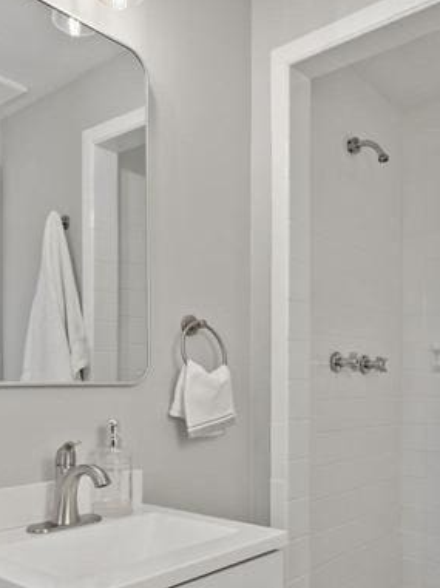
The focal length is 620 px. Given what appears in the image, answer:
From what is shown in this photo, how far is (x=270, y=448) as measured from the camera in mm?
1918

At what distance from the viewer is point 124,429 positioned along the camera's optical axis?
1600mm

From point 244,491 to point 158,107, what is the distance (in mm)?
1184

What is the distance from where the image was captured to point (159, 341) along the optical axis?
1731 millimetres

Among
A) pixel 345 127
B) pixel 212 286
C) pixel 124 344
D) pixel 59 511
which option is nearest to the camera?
pixel 59 511

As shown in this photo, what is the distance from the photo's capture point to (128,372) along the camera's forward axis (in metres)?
1.62

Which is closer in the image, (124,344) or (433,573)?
(124,344)

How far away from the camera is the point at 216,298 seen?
75.7 inches

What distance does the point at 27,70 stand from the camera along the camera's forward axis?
151 cm

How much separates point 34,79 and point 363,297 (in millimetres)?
1548

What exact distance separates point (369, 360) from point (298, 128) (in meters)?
0.98

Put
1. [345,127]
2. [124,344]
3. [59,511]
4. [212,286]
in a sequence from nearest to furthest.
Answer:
[59,511], [124,344], [212,286], [345,127]

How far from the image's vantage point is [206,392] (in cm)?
175

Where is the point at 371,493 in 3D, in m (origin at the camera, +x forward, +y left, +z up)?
(2.51, -0.64, -0.85)

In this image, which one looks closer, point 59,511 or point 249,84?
point 59,511

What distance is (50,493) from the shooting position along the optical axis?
138 cm

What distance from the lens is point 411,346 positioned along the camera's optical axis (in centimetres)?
279

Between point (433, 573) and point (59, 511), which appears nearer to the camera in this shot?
point (59, 511)

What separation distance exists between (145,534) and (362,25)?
1507 millimetres

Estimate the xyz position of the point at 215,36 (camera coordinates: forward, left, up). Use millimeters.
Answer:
(2025, 8, 774)

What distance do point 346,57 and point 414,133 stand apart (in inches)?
41.8

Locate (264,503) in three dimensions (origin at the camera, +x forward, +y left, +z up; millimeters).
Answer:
(1913, -144, -675)

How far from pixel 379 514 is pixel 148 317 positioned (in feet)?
4.98
